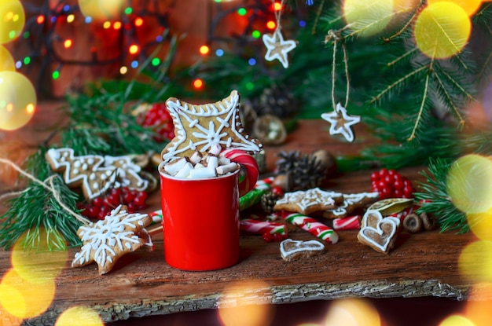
The candy cane located at (x=311, y=226) appears at a camera distance of 95 cm.
The star-shaped cookie ornament located at (x=207, y=128) lies at roughly 88 cm from the camera.
The gingerbread cookie located at (x=97, y=172) has a depth from the camera of 106 cm.
Of point (x=196, y=181) and point (x=8, y=112), nearest the camera position is point (x=196, y=181).
